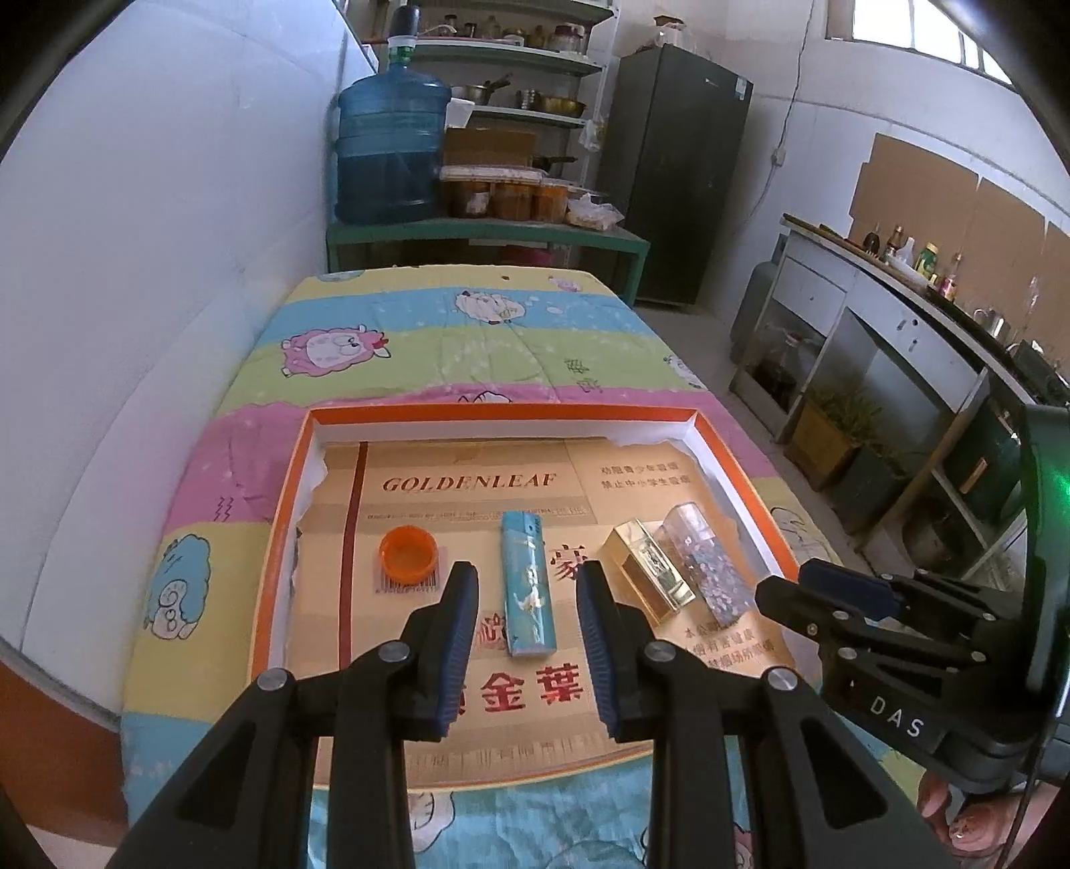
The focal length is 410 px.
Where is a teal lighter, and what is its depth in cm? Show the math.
Position in the image: (529, 613)
Edges: (504, 584), (548, 581)
Apparent span = sqrt((548 - 504)**2 + (584 - 581)**2) = 44 px
True span ~ 2.2 cm
Depth = focal length * true span / apparent span = 410 * 2.2 / 44 = 20.5 cm
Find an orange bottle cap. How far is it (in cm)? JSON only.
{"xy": [406, 550], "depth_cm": 20.7}
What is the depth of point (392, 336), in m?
0.405
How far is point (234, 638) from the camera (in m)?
0.163
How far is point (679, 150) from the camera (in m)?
1.447
